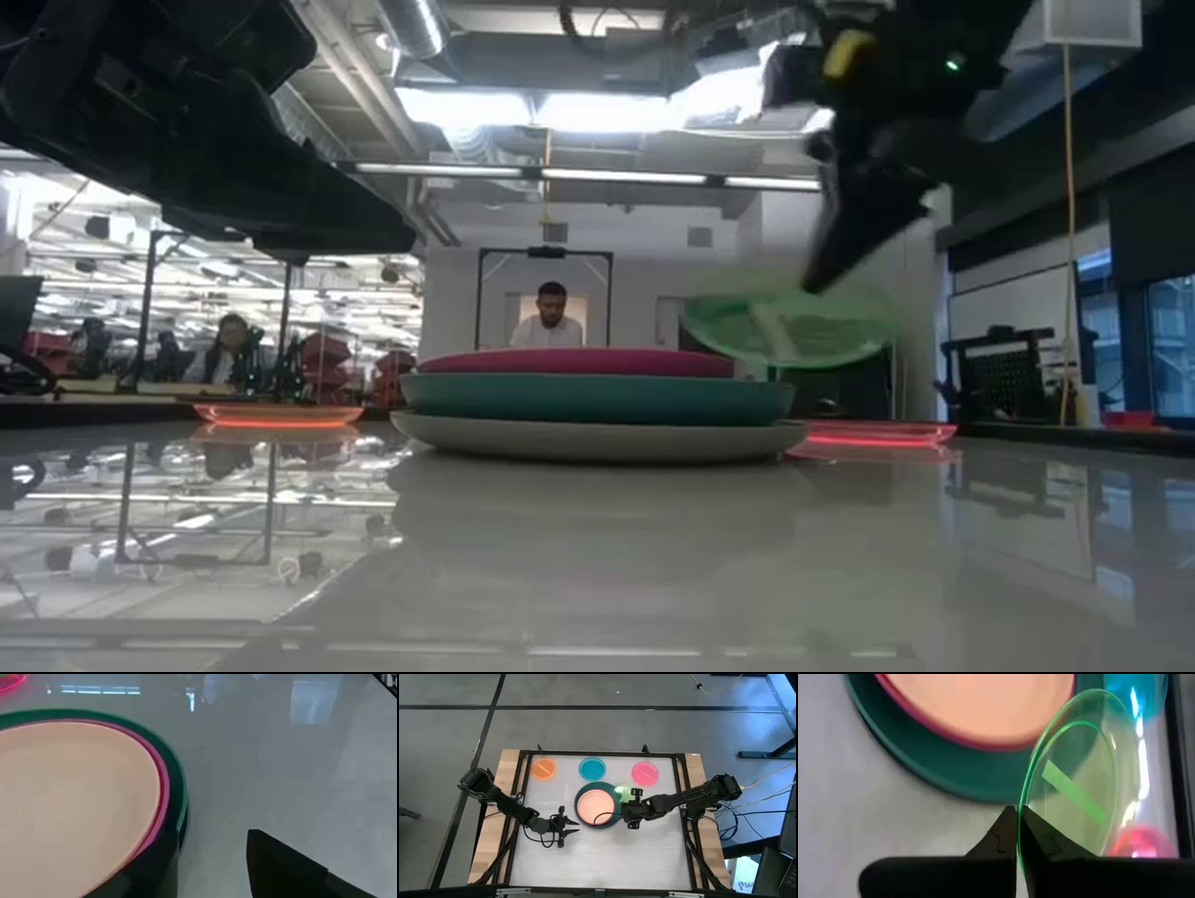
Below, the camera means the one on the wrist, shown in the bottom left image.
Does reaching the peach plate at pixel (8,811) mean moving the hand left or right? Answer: left
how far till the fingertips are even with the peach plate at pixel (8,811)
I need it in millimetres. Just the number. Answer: 125
